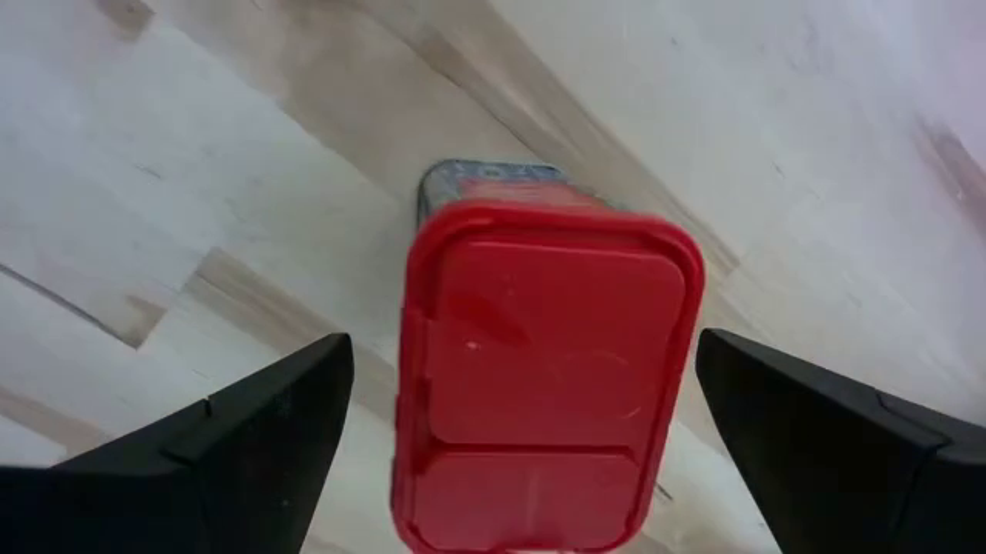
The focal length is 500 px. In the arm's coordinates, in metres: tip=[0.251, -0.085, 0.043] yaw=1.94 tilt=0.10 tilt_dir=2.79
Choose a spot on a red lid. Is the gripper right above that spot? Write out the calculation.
Red lid: at (538, 370)
Spot straight below the gripper: (538, 357)
Error right in the picture ~ -0.005 m
Error up in the picture ~ 0.013 m, after correcting for the viewing angle (in raw pixels, the point is below the landing spot)
Picture right, in the arm's axes = (cos(yaw), sin(yaw)) = (cos(1.94), sin(1.94)) = (-0.361, 0.933)
Picture up, in the arm's axes = (-sin(yaw), cos(yaw)) = (-0.933, -0.361)
Move = error right * picture right + error up * picture up = -0.005 * (-0.361, 0.933) + 0.013 * (-0.933, -0.361) = (-0.010, -0.009) m
Goal = tip + move = (0.251, -0.085) + (-0.010, -0.009) = (0.241, -0.094) m
Distance to move = sqrt((-0.010)**2 + (-0.009)**2) = 0.013 m
Lined up (within 0.02 m)? 0.013 < 0.02, so yes
